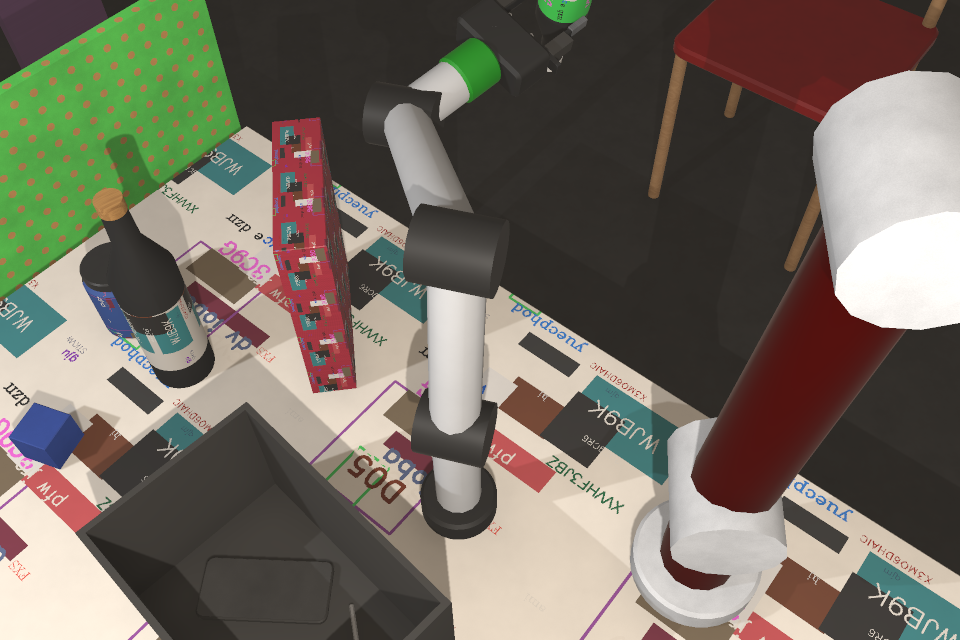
What's the z-distance of the bottle at pixel (153, 298) from the camera?
Answer: 1030 millimeters
Quick sanity check: the block at pixel (46, 435) more than 600 millimeters out from the camera? (yes/no)
Answer: yes
In the actual world, pixel (908, 394) is how far from the block at pixel (46, 435)?
Answer: 1694 millimeters
Now find how far the box at pixel (312, 253) is from pixel (772, 213).
Answer: 1641 millimeters
In three-dimensional space, how far apart are the bottle at pixel (153, 298) and pixel (304, 290)?
Answer: 174 millimeters
